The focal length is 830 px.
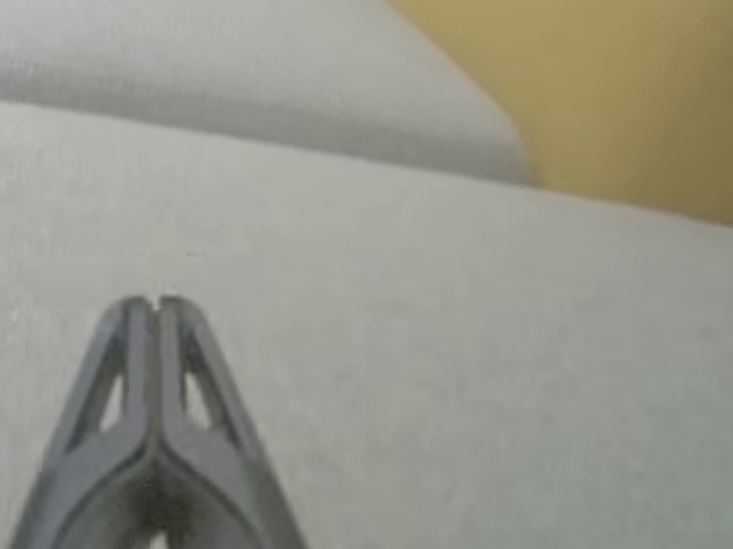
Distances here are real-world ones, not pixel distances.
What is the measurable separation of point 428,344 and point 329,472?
0.094 m

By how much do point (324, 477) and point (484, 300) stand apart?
0.513ft

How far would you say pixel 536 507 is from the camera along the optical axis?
29.7cm

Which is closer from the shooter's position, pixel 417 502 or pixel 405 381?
pixel 417 502

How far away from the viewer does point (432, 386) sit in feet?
1.077

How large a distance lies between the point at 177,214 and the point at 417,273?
0.373 feet

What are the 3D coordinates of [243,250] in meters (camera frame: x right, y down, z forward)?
(-0.053, -0.011, 0.362)

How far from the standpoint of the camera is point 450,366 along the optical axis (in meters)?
0.344

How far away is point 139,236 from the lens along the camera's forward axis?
0.341 metres

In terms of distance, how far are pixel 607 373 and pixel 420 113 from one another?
1.364 ft

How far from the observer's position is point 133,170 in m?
0.396

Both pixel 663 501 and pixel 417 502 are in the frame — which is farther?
pixel 663 501

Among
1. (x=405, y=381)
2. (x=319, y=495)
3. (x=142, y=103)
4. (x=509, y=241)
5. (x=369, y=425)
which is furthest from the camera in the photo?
(x=142, y=103)

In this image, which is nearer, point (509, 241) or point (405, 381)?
point (405, 381)

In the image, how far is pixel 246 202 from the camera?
40.6cm

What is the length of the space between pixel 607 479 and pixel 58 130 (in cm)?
29.8

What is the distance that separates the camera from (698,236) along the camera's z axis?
612mm

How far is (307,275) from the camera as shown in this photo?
363mm

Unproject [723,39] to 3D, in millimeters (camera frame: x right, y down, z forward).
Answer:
(278, -189, 739)

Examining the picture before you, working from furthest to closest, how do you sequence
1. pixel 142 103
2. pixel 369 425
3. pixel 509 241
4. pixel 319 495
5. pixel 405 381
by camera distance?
pixel 142 103, pixel 509 241, pixel 405 381, pixel 369 425, pixel 319 495

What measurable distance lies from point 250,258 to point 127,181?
7.8cm

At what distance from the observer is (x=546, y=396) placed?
352mm

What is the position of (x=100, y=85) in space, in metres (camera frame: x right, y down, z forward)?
(-0.201, -0.147, 0.605)
